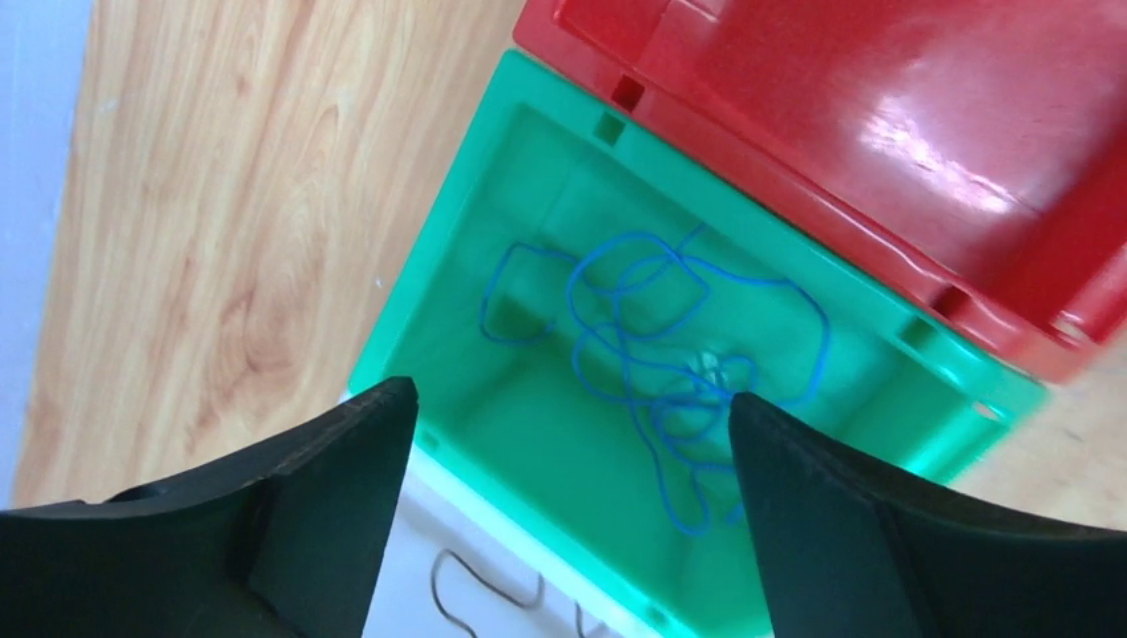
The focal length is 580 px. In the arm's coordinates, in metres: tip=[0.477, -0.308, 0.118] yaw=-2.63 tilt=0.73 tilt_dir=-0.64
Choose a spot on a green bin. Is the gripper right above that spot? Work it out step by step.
Green bin: pixel (452, 266)
Spot straight below the gripper: (650, 326)
Error right in the image ≈ -0.047 m
Error up in the image ≈ 0.029 m
Image right, in the arm's axes = (cos(yaw), sin(yaw)) = (cos(-2.63), sin(-2.63)) = (-0.872, -0.490)
Image up, in the arm's axes = (-sin(yaw), cos(yaw)) = (0.490, -0.872)
Move = error right × image right + error up × image up = -0.047 × (-0.872, -0.490) + 0.029 × (0.490, -0.872) = (0.055, -0.002) m
New position = tip + move = (0.477, -0.308) + (0.055, -0.002) = (0.532, -0.310) m
Distance to move = √(0.055² + (-0.002)²) = 0.055 m
Lined up (within 0.02 m)? 0.055 ≥ 0.02, so no
